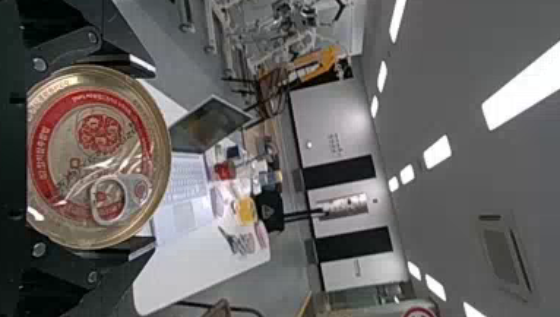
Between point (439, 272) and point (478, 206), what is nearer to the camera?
point (478, 206)

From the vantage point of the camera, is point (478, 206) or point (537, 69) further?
point (478, 206)

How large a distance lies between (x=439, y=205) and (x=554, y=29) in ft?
10.138

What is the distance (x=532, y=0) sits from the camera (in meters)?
2.147

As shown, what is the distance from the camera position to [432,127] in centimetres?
438.7

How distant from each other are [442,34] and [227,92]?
2.696m

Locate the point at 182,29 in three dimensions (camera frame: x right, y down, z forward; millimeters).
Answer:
(-942, -1243, 3074)

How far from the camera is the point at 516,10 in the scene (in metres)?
2.320

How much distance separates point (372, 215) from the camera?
306.30 inches

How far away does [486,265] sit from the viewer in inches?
135.03

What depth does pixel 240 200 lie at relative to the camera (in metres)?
1.432

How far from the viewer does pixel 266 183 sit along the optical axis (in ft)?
5.993

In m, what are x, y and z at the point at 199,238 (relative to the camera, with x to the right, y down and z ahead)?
(-0.252, 0.254, 1.012)

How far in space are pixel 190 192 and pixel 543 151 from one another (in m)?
2.563

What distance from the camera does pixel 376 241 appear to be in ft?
25.149

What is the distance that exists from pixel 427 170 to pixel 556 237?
2.653 metres

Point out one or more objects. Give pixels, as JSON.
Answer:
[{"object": "can", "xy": [73, 157]}]

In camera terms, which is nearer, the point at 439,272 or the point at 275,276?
the point at 275,276
